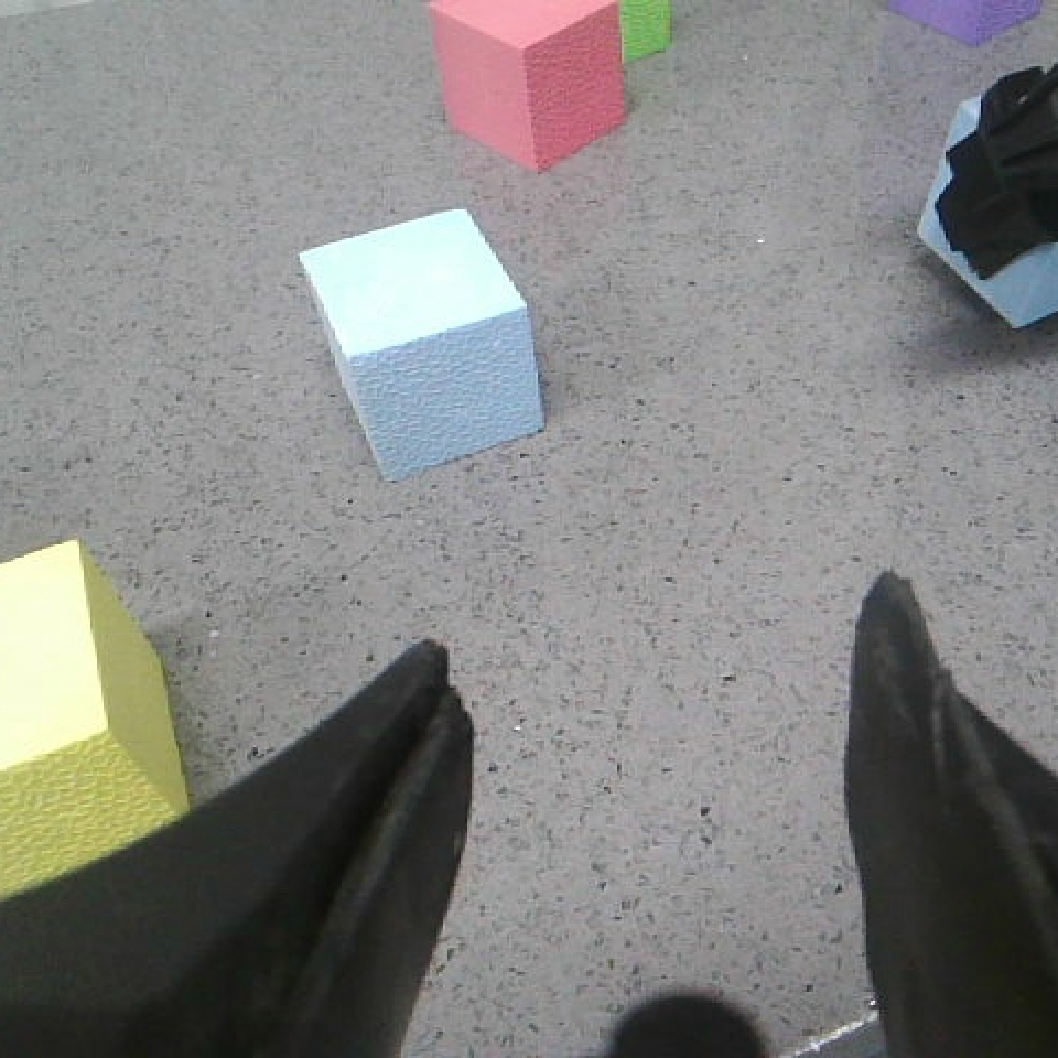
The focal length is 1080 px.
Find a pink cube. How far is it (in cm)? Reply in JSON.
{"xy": [532, 67], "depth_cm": 46.2}
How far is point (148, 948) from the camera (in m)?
0.06
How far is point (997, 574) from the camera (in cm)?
34.7
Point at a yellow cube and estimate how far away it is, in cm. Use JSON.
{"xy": [76, 765], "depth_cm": 25.0}
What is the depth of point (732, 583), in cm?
34.6
